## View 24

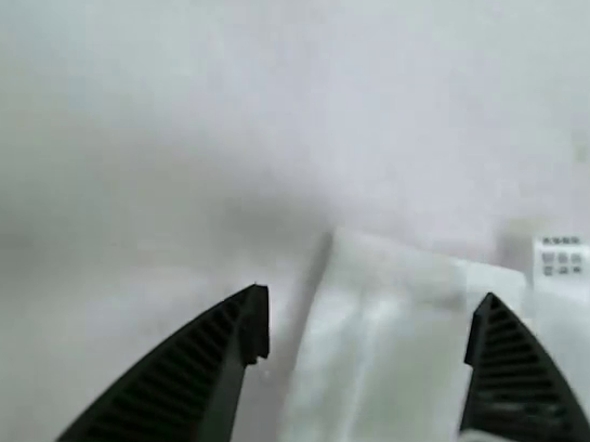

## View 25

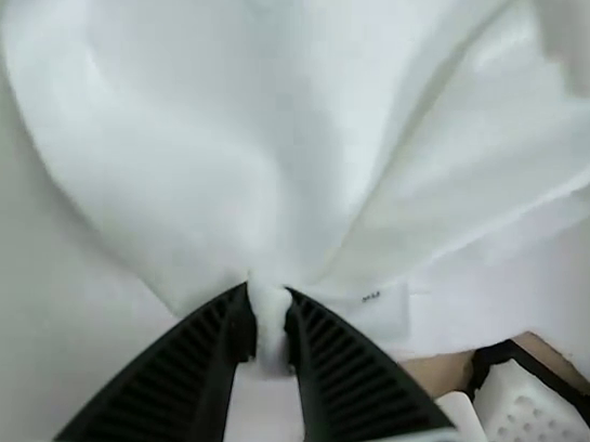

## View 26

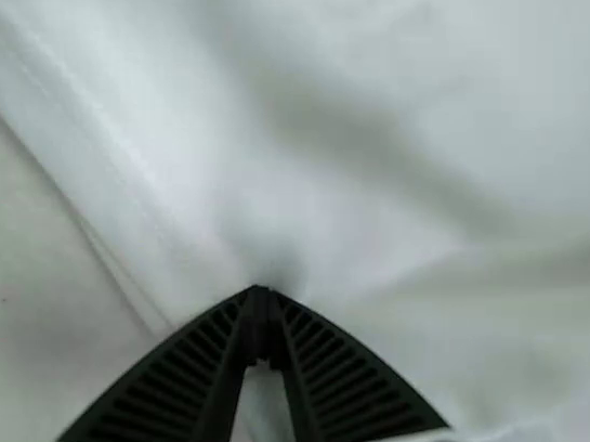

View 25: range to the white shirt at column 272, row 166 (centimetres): 14.5
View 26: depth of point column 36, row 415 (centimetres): 13.1
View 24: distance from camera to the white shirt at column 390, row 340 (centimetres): 14.3
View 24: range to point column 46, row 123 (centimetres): 12.2
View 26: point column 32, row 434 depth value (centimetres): 13.3
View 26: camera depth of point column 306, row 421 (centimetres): 9.6
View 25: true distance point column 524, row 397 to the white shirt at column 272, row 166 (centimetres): 13.4
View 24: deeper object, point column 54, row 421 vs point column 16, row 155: point column 54, row 421
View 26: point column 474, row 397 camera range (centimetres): 14.9
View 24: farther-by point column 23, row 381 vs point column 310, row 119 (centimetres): 2.7
